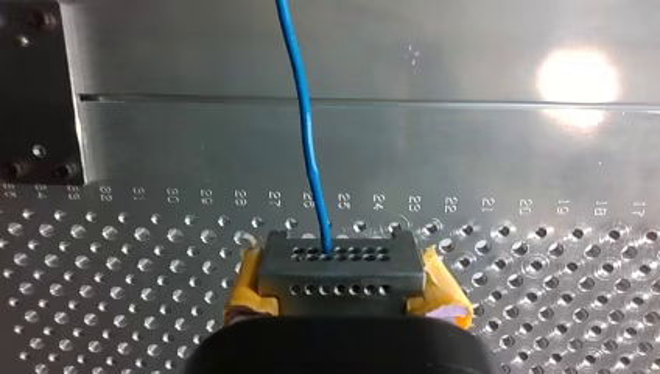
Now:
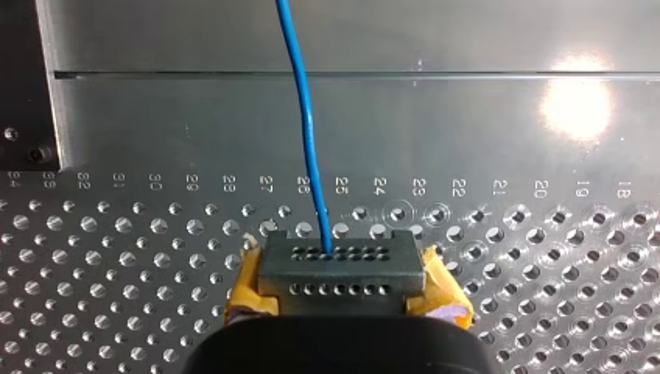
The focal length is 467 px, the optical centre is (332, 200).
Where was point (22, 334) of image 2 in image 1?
[47, 331]
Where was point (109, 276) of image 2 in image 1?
[128, 280]
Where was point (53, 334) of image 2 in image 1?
[75, 331]
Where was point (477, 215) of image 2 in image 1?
[466, 229]
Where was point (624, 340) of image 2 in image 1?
[599, 342]
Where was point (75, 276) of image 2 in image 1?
[96, 280]
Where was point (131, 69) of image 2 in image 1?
[151, 93]
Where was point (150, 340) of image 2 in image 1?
[165, 338]
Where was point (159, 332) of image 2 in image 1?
[174, 331]
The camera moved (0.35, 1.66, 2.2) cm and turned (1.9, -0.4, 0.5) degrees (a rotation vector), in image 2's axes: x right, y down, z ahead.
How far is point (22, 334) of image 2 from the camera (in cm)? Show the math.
Same point in image 1: (47, 331)
Lens distortion: small
Without the rotation = (47, 331) rotated by (-1.9, 0.4, -0.5) degrees = (50, 350)
Parallax in x = 50 - 22 = 28 px
Pixels from centre = 50 - 332 = -282 px
Depth = (focal length * move right - pixels from centre * move ahead) / parallax = (467 * 0.35 - (-282) * 2.2) / 28 = (163.45 - (-620.4)) / 28 = 783.85 / 28 = 28.0 cm
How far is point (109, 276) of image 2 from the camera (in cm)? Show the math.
Same point in image 1: (128, 280)
Lens distortion: small
Without the rotation = (128, 280) rotated by (-1.9, 0.4, -0.5) degrees = (131, 298)
Parallax in x = 131 - 109 = 22 px
Pixels from centre = 131 - 332 = -201 px
Depth = (focal length * move right - pixels from centre * move ahead) / parallax = (467 * 0.35 - (-201) * 2.2) / 22 = (163.45 - (-442.2)) / 22 = 605.65 / 22 = 27.5 cm
